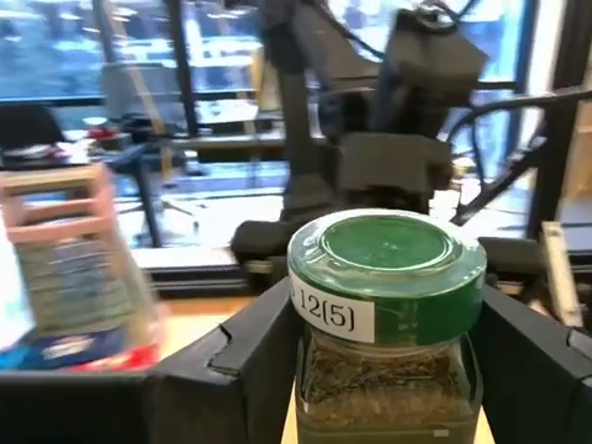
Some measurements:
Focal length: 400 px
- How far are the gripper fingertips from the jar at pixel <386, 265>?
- 1.2 in
